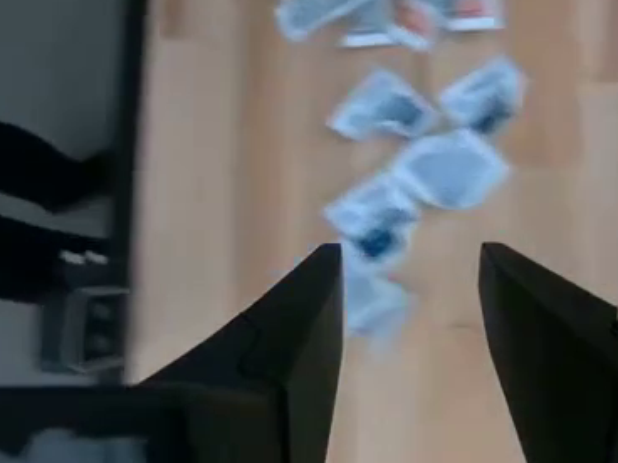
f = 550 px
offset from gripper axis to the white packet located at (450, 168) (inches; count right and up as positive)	(1.4, -2.0)
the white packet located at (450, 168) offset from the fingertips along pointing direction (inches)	8.1
